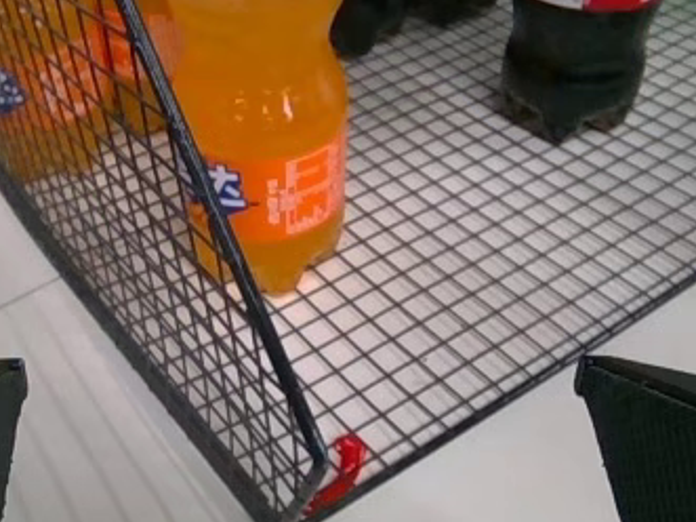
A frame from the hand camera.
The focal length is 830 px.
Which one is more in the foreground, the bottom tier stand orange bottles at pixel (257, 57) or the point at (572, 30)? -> bottom tier stand orange bottles at pixel (257, 57)
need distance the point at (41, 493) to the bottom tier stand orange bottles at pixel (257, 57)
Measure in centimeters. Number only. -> 15.3
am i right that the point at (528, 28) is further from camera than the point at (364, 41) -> No
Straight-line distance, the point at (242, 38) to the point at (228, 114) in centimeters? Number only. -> 2.6
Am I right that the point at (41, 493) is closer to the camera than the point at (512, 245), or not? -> Yes
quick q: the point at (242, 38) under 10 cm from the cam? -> No
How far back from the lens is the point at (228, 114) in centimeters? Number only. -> 26.6
